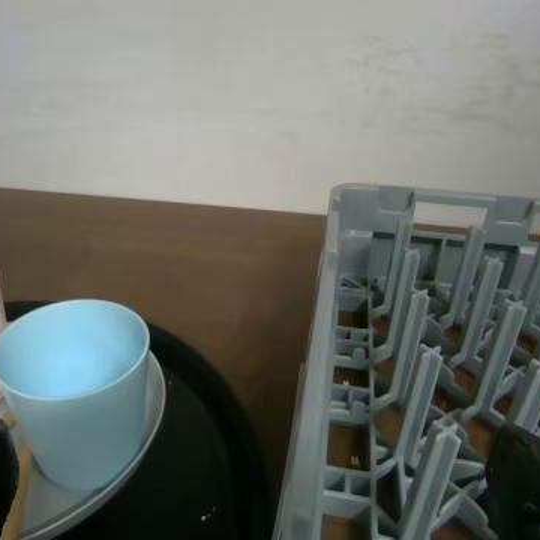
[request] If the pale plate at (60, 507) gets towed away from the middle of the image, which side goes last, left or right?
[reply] right
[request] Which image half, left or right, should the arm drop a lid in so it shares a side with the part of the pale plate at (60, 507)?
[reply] left
